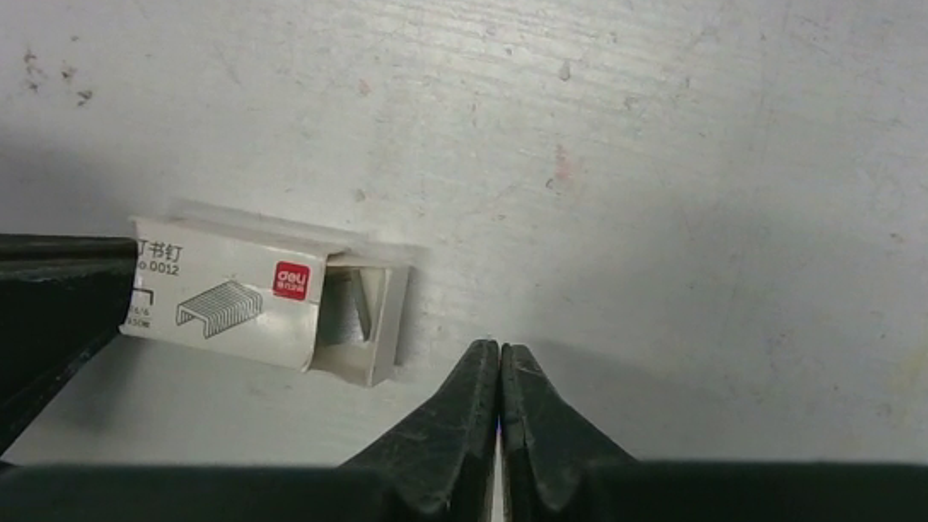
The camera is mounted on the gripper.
how long is the small white staple box actually, not in the image
6.7 centimetres
Looking at the small white staple box, how wide is it?
3.7 centimetres
How far into the scene is the small white staple box, counting from the camera?
16.3 centimetres
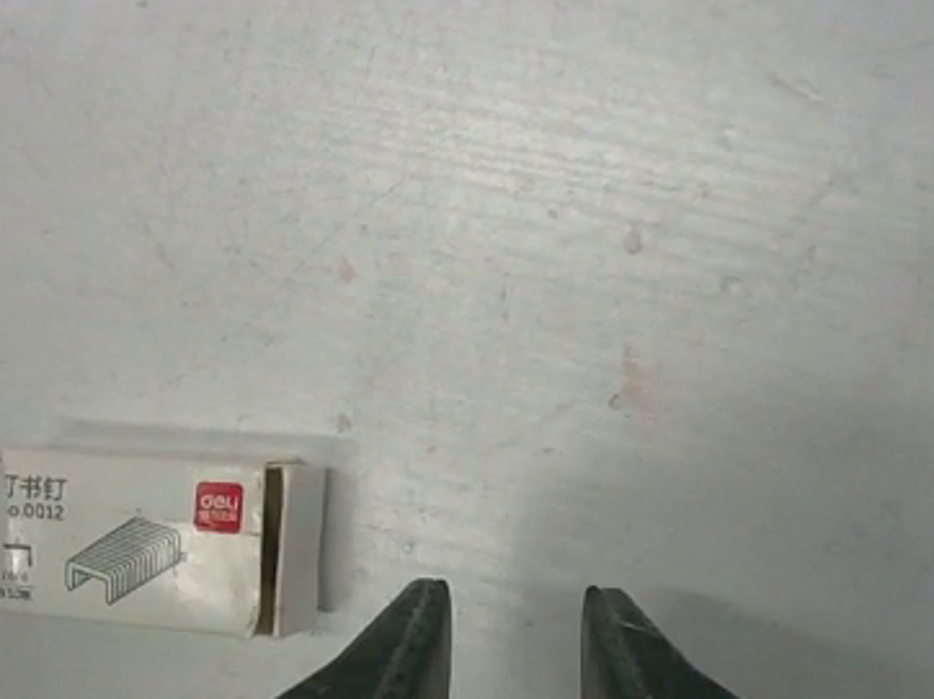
How far into the scene is the small white staple box, counting from the camera?
17.2 centimetres
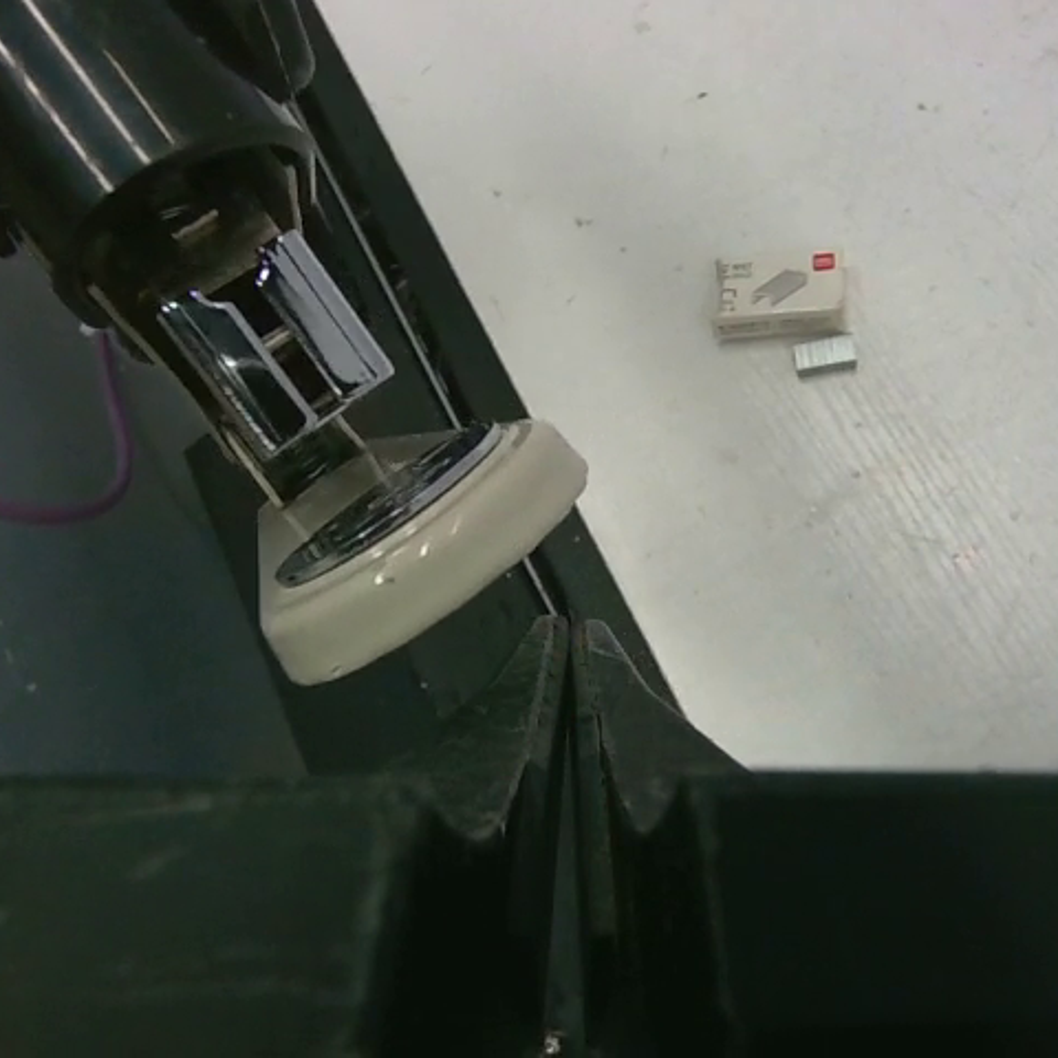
How far into the scene is the small staple box, counting from the camera?
35.2 centimetres
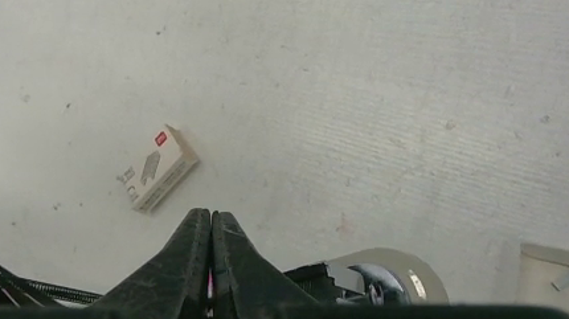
How far into the scene is the small staple box, counting from the camera?
33.7 centimetres
